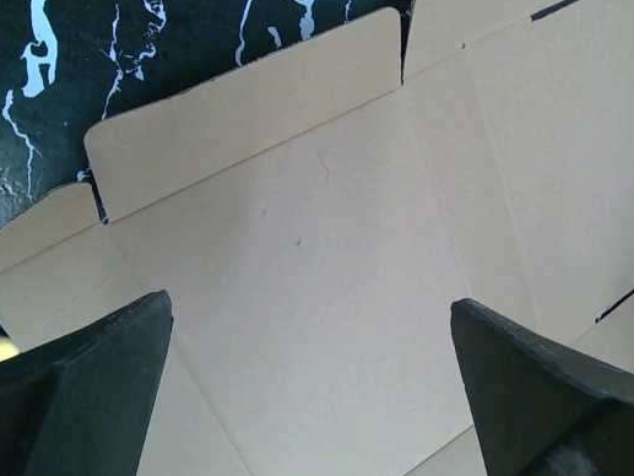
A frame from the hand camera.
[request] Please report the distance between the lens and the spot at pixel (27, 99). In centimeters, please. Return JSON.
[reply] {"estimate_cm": 21.1}
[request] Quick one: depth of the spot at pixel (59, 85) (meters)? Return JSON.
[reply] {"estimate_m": 0.216}
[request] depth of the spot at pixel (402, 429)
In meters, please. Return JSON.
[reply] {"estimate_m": 0.337}
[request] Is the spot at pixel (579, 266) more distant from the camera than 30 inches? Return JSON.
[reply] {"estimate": false}
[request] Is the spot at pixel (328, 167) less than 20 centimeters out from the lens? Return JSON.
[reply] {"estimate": false}
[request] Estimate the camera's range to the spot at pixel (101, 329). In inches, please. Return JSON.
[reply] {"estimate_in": 4.2}
